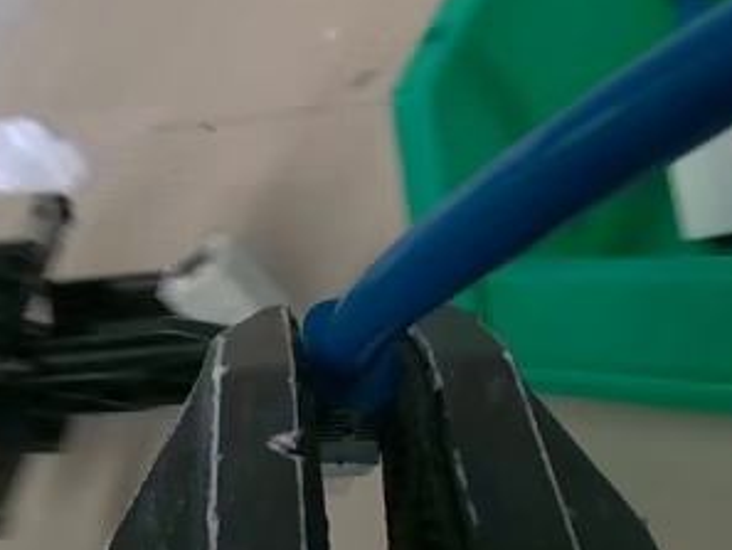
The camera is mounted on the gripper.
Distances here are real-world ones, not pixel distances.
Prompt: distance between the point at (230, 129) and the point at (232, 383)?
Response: Roughly 32.6 cm.

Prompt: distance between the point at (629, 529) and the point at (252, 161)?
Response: Roughly 30.9 cm.

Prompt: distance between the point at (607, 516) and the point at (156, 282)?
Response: Roughly 21.9 cm.

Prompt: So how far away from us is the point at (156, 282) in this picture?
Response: Roughly 27.4 cm.

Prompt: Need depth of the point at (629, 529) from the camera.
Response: Roughly 6.9 cm.

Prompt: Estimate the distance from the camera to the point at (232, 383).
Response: Roughly 7.6 cm.

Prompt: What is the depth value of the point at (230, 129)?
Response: Roughly 39.2 cm.

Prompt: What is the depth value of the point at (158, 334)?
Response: Roughly 26.0 cm.

